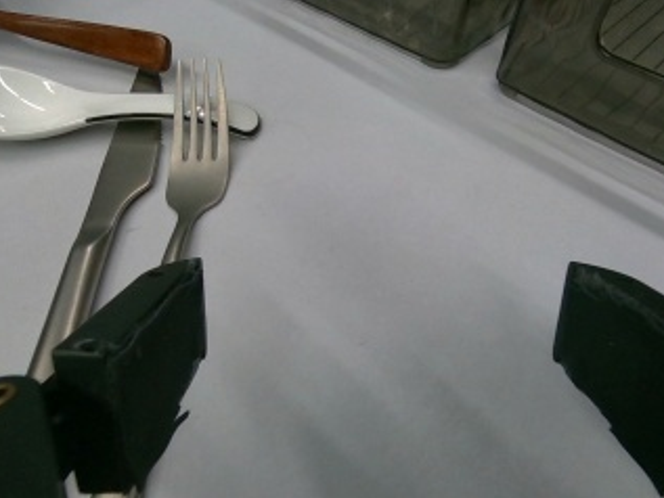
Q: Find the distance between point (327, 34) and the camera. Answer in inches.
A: The range from the camera to point (327, 34) is 9.2 inches.
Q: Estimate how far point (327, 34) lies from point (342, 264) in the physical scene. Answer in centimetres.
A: The direct distance between point (342, 264) and point (327, 34) works out to 14.4 centimetres.
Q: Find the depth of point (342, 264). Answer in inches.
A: The camera is separated from point (342, 264) by 5.9 inches.
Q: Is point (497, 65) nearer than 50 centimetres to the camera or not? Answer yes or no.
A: yes
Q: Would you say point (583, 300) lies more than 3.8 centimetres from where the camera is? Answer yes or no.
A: yes
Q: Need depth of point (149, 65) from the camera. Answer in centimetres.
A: The camera is separated from point (149, 65) by 21.4 centimetres.
